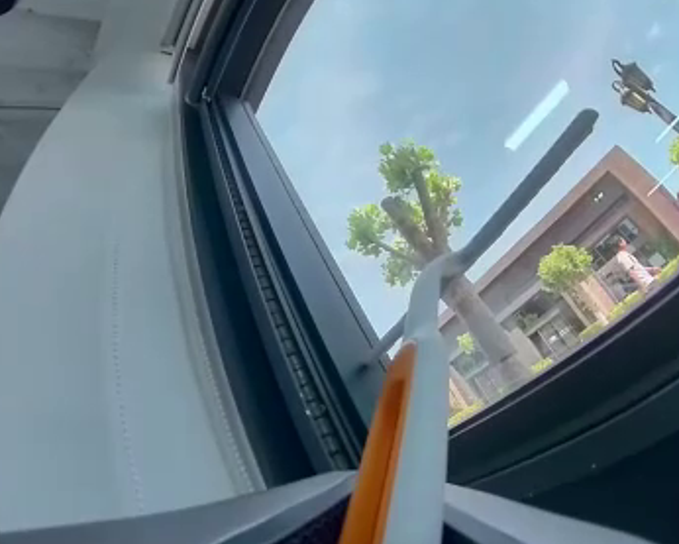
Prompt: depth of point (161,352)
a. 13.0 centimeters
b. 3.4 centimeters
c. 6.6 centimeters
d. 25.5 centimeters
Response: d.

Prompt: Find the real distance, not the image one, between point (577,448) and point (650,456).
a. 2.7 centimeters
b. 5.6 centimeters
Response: a.

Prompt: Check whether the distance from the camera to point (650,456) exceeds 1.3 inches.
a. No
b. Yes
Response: b.

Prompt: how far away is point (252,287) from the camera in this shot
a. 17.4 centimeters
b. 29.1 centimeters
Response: b.

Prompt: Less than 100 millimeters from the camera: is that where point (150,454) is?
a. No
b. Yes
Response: a.

